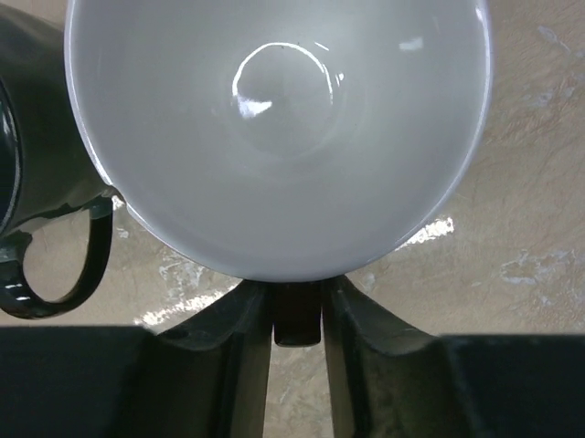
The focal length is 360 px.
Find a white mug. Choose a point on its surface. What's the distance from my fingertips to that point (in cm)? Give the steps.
Where the fingertips would meet: at (296, 267), depth ≈ 14.9 cm
White mug: at (283, 139), depth ≈ 13.1 cm
Ahead = object depth - fingertip depth = 13.1 - 14.9 = -1.8 cm
Right of the fingertips ≈ -0.4 cm
Down from the fingertips ≈ -4.9 cm
Distance = sqrt(ahead^2 + right^2 + down^2) = sqrt((-1.8)^2 + (-0.4)^2 + (-4.9)^2) = 5.2 cm
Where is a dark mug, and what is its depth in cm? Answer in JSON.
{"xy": [49, 178], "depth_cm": 11.5}
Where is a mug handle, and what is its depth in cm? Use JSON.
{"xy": [21, 303], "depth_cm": 13.0}
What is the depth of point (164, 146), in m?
0.113
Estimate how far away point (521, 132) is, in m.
0.170
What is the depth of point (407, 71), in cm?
10.9
